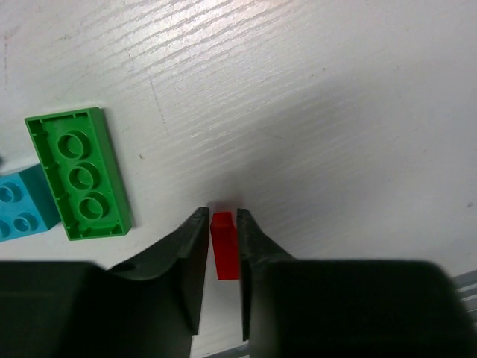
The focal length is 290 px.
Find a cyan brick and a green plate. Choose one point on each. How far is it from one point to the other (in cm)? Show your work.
Cyan brick: at (21, 209), depth ≈ 14.1 cm
Green plate: at (78, 174), depth ≈ 14.5 cm
Gap in the image plane ≈ 3.1 cm
Depth gap = 14.5 - 14.1 = 0.4 cm
Distance = sqrt(gap in the image plane^2 + depth gap^2) = sqrt(3.1^2 + 0.4^2) = 3.1 cm
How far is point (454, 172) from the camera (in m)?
0.142
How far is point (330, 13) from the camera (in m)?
0.122
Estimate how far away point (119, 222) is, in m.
0.153
